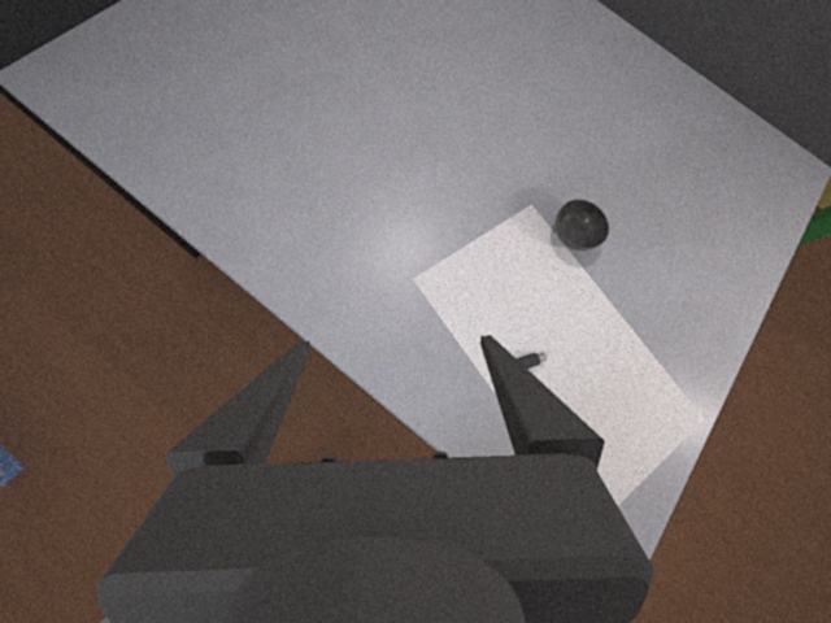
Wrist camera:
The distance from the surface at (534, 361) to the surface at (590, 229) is 24.1cm.
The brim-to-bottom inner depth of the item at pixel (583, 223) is 3.1cm.
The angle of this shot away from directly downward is 17 deg.
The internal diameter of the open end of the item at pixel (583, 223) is 7.9cm.
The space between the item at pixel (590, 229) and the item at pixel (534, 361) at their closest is 16.4cm.
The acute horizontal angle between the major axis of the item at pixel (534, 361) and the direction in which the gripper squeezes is 16 deg.
